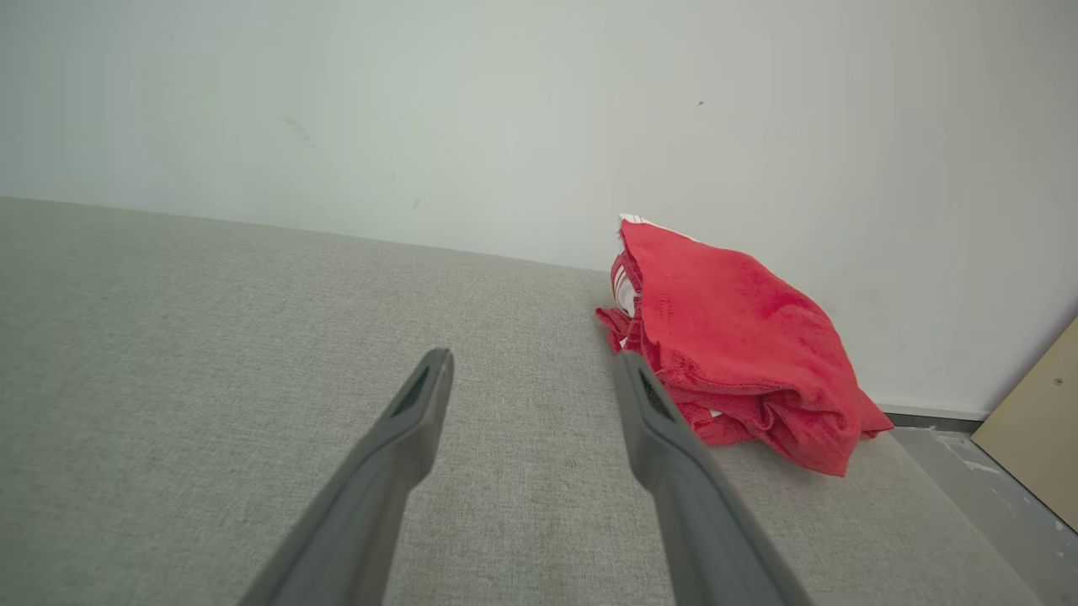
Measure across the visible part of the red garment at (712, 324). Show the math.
Actual size ≈ 19.5 cm
Endpoints: (622, 232), (846, 461)
Size in the image = sqrt((846 - 622)^2 + (461 - 232)^2) = 320 px
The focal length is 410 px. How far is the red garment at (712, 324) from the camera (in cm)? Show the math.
Depth = focal length * actual size / size in the image = 410 * 19.5 / 320 = 25.0 cm
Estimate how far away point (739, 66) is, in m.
0.568
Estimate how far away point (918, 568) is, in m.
0.215
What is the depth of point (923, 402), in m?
0.912
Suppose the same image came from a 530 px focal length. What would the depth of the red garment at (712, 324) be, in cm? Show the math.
Depth = focal length * actual size / size in the image = 530 * 19.5 / 320 = 32.3 cm
